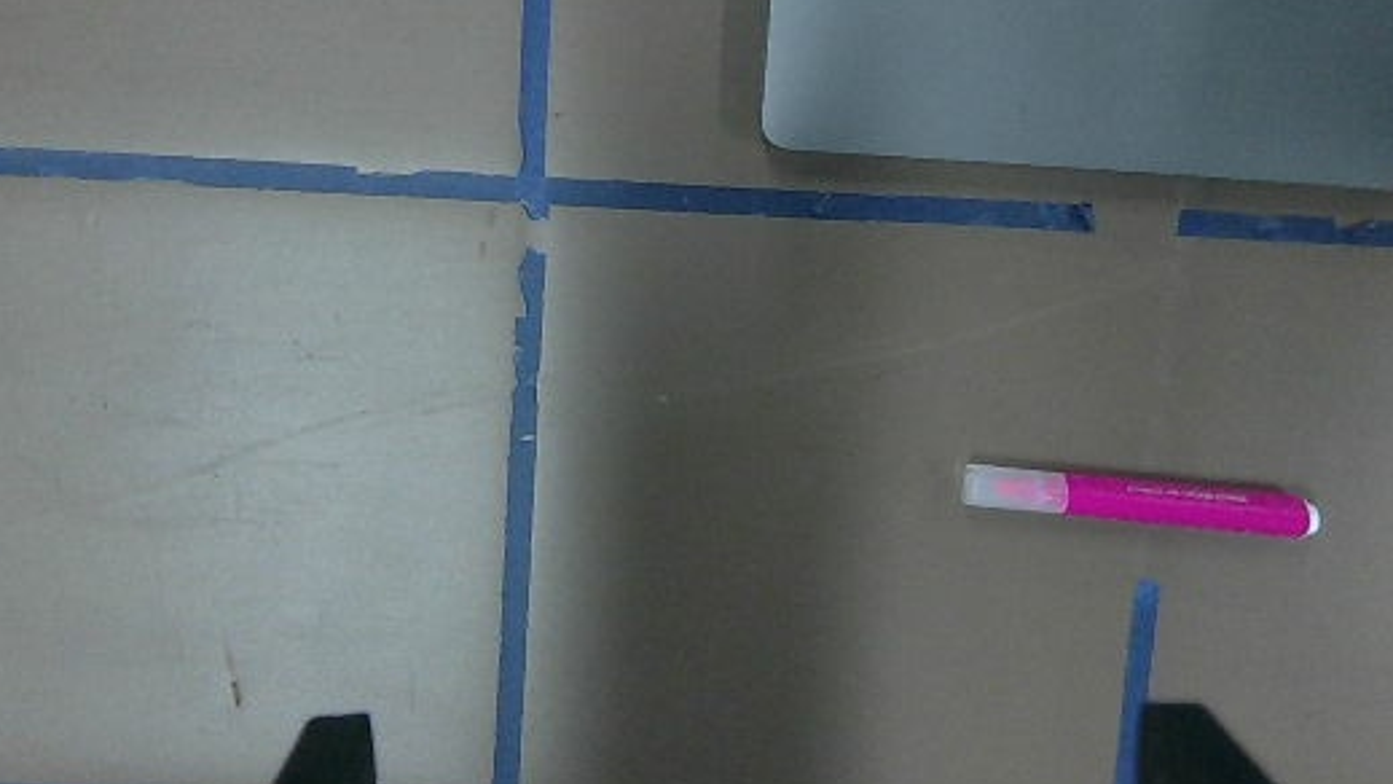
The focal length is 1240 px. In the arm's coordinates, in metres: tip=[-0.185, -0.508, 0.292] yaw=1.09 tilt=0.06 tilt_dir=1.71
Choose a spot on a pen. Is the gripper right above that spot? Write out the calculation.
Pen: pixel (1142, 503)
Going straight down, the gripper lands at: (653, 380)
Gap right in the image: about 0.181 m
Gap up in the image: about -0.050 m
Image right, in the arm's axes = (cos(yaw), sin(yaw)) = (cos(1.09), sin(1.09)) = (0.462, 0.887)
Image up, in the arm's axes = (-sin(yaw), cos(yaw)) = (-0.887, 0.462)
Move = gap right * image right + gap up * image up = 0.181 * (0.462, 0.887) + (-0.050) * (-0.887, 0.462) = (0.128, 0.137) m
Target = tip + move = (-0.185, -0.508) + (0.128, 0.137) = (-0.057, -0.371) m
Length of the move = sqrt(0.128^2 + 0.137^2) = 0.187 m
Lined up (within 0.02 m)? 0.187 >= 0.02, so no
